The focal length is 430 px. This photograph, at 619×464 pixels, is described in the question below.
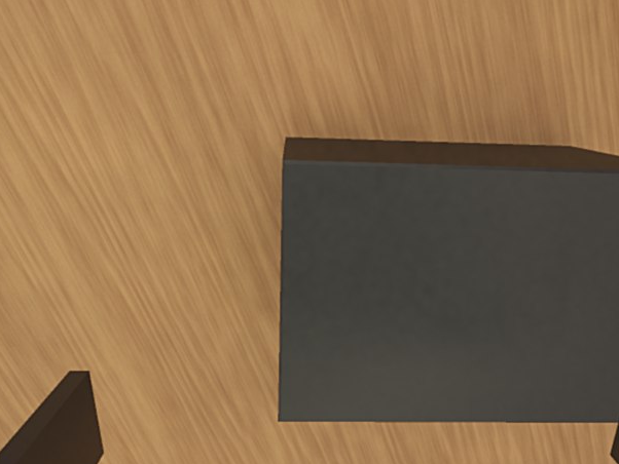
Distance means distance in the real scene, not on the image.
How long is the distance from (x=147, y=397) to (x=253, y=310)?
60 mm

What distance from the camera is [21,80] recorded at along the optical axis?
0.140 m

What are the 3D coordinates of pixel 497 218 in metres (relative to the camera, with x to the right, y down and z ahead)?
(0.045, -0.003, 0.105)

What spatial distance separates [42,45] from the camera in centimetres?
13.7

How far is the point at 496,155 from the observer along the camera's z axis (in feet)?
0.394

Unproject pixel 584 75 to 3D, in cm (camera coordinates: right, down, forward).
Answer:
(9.3, -5.3, 14.6)

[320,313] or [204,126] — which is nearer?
[320,313]

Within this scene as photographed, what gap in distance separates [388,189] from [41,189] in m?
0.123

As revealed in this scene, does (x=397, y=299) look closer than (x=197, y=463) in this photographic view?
Yes

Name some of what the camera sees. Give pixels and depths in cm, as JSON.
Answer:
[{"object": "box", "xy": [456, 282], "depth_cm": 11.0}]

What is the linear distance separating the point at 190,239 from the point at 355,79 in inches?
3.20

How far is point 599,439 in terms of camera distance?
0.196m

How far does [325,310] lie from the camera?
0.111m

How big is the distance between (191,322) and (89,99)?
0.290 feet

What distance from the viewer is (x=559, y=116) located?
0.150 metres

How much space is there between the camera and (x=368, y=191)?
3.99 inches

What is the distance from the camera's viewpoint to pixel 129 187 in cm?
15.2
